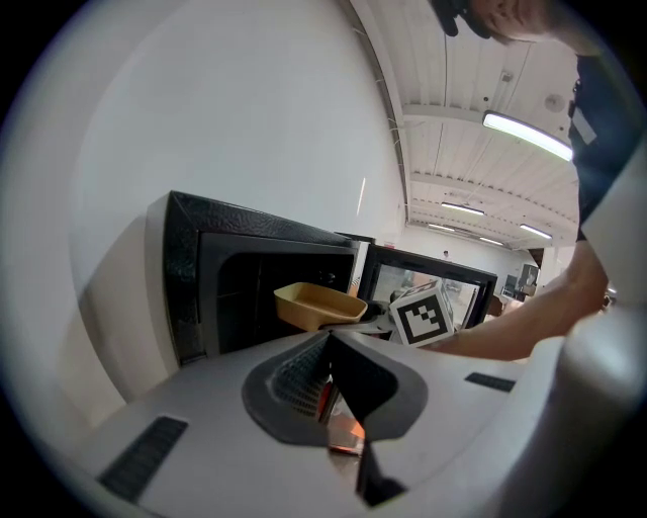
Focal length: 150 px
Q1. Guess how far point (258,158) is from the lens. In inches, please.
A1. 17.3 in.

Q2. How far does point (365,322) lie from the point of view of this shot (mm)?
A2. Approximately 216 mm.

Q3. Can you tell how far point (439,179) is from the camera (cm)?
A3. Depth: 290.3 cm.

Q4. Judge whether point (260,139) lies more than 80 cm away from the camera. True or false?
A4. False.

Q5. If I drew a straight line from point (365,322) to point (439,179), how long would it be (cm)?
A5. Roughly 419.5 cm.

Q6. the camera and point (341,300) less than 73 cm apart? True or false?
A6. True.

